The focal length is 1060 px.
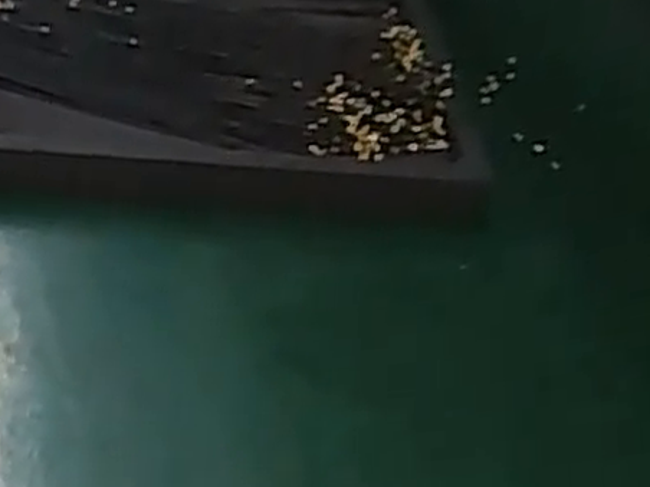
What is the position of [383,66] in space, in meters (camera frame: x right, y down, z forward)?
(0.023, -0.074, 0.457)

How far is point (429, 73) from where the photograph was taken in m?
0.456

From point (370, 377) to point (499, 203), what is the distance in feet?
0.317

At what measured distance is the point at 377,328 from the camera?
0.378 metres

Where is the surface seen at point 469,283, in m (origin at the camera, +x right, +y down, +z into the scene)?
(0.051, 0.015, 0.407)

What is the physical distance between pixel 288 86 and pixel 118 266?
0.116 meters

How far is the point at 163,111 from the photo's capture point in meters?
0.426

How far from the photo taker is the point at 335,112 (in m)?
0.438

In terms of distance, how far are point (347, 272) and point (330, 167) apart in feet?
0.154

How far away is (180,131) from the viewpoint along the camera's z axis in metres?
0.420

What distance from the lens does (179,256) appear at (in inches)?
15.11

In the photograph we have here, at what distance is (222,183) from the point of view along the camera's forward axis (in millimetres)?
400

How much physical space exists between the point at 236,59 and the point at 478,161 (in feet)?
0.358

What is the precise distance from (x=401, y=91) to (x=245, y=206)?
9.3cm

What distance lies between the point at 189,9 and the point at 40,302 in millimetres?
180

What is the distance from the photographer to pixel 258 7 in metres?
0.488

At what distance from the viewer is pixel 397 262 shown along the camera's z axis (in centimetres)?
39.5

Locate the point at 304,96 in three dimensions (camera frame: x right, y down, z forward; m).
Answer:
(-0.009, -0.060, 0.440)
